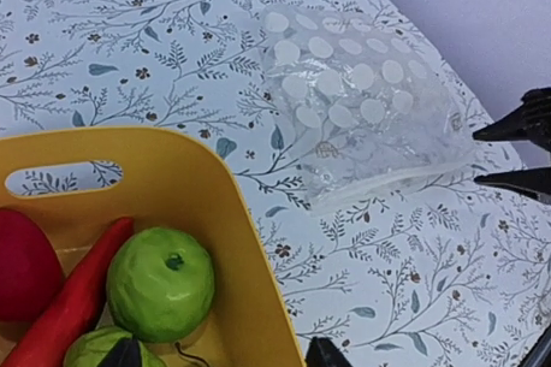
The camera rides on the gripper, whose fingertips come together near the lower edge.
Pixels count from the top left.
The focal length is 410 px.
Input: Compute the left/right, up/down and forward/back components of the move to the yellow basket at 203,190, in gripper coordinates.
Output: 1.4 centimeters left, 5.2 centimeters down and 16.6 centimeters forward
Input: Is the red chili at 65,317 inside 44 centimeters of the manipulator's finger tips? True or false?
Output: true
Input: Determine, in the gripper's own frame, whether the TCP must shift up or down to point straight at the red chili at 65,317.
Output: down
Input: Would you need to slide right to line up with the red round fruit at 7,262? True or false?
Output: false
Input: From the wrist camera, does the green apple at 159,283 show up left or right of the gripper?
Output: left
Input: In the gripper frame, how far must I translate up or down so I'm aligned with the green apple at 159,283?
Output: 8.9 centimeters down
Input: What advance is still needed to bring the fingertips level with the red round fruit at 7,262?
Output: 10.5 centimeters
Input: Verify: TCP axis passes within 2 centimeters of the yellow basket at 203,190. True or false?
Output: false
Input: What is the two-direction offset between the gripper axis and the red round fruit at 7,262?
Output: 13.1 centimeters left and 6.9 centimeters down
